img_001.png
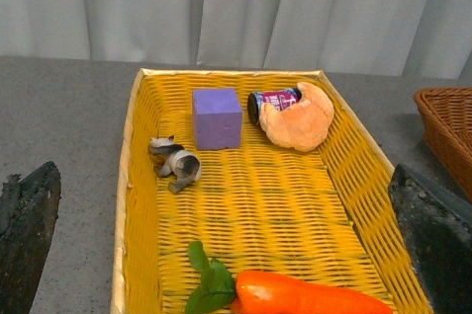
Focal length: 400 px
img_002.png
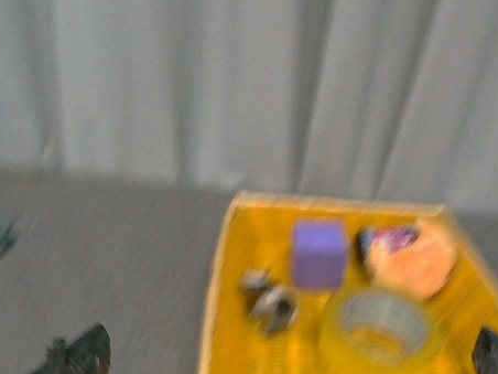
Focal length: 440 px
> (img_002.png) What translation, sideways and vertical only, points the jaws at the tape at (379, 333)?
Right 5.2 inches, then down 9.6 inches
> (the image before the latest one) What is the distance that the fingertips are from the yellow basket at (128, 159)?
12.6 inches
